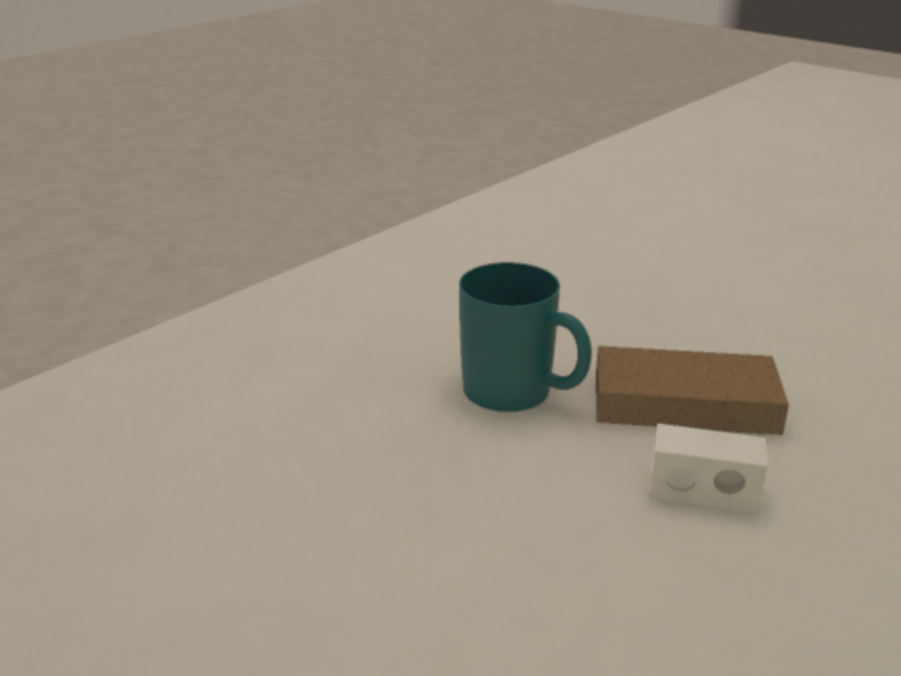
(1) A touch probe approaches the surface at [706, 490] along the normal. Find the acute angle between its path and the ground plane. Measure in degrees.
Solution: Roughly 1 degree
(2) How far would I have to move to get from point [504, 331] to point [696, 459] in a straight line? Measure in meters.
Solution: Roughly 0.152 m
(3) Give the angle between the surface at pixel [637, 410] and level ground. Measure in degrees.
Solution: Roughly 90 degrees
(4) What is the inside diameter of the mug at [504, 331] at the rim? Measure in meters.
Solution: Roughly 0.067 m
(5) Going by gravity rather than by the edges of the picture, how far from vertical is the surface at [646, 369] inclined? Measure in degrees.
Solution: Roughly 90 degrees
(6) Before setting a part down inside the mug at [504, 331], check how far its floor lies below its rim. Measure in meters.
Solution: Roughly 0.080 m
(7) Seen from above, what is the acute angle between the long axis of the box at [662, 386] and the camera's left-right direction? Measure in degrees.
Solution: Roughly 7 degrees
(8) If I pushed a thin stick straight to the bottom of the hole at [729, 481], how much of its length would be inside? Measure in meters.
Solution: Roughly 0.009 m
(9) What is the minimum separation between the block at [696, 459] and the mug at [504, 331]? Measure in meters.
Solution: Roughly 0.070 m
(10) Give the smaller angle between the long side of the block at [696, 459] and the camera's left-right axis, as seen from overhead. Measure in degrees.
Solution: Roughly 13 degrees
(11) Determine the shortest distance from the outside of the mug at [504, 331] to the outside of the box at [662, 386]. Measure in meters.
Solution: Roughly 0.011 m
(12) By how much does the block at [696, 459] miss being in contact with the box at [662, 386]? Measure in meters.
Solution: Roughly 0.050 m
